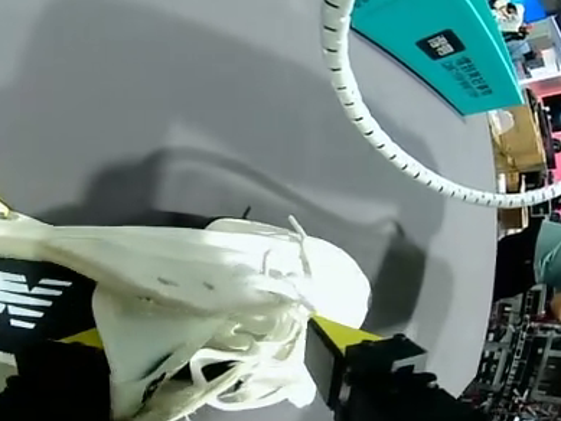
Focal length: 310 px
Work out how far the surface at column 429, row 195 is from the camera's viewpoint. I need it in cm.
approx. 37.8 centimetres
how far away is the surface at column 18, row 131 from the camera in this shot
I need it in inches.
approx. 4.8 inches
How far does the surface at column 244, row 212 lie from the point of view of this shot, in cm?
approx. 20.9 centimetres
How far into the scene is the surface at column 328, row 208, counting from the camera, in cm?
approx. 25.8 centimetres
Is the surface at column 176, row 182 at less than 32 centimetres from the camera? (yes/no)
yes
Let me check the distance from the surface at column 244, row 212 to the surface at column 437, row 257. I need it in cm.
approx. 31.9 centimetres
